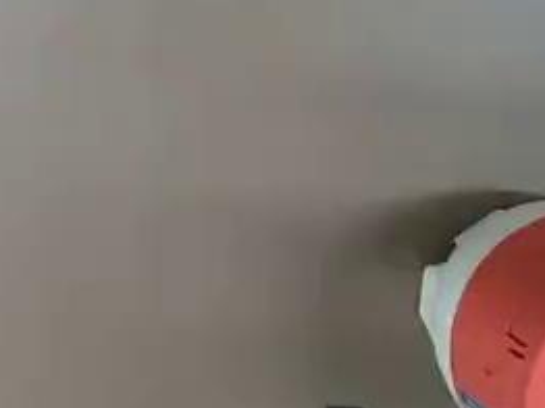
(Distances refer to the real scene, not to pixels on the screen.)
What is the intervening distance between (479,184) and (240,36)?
0.688ft

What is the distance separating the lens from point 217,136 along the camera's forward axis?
593 millimetres

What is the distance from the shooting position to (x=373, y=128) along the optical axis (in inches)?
24.00

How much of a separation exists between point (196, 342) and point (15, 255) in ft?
0.505

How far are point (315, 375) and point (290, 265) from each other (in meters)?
0.092

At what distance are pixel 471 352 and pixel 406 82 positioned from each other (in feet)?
0.645

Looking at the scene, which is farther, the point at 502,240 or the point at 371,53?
the point at 371,53

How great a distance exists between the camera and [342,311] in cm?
63.9

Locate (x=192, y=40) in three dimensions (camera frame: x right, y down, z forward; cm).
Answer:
(-5.8, -11.7, 57.4)

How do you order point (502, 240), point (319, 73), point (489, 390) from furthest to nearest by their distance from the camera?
point (319, 73) > point (502, 240) > point (489, 390)

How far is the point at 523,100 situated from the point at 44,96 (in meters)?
0.348

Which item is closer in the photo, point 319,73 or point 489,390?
point 489,390

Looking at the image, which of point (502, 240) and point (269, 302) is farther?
point (269, 302)

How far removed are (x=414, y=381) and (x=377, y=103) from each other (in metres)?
0.220

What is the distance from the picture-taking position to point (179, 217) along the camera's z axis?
23.73 inches

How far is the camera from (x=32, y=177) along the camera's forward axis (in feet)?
1.899

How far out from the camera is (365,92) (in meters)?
0.603

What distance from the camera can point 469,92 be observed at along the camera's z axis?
0.615 meters

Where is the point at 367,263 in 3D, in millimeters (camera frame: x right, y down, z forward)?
(69, 44, 633)

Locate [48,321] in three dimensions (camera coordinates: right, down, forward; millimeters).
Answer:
(-171, 90, 606)

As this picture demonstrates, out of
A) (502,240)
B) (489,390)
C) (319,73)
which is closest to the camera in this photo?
(489,390)

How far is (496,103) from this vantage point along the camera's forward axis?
24.38 inches

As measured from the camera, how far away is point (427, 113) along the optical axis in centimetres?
61.3
